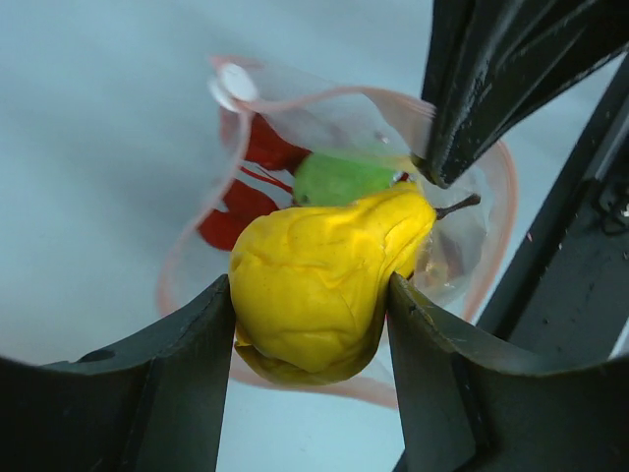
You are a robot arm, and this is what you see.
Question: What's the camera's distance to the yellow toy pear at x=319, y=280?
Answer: Around 12.6 centimeters

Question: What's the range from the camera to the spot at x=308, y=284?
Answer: Around 12.5 centimeters

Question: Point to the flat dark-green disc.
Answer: Flat dark-green disc not visible

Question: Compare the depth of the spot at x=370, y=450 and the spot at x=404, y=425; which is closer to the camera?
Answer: The spot at x=404, y=425

